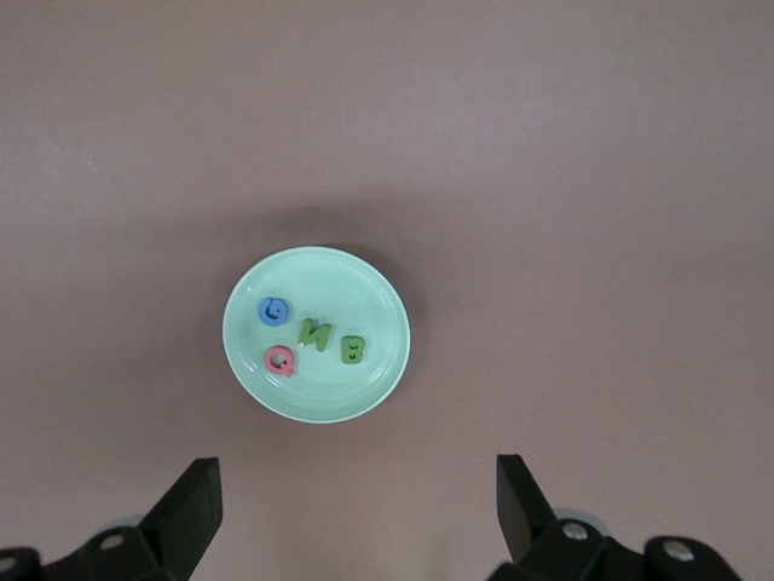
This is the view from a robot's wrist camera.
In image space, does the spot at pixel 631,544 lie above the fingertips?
Nope.

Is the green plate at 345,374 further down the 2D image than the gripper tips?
Nope.

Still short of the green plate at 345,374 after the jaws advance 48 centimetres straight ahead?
Nope.

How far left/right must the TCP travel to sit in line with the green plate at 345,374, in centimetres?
Left: 3.6 centimetres.

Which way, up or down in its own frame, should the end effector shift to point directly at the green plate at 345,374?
Down.

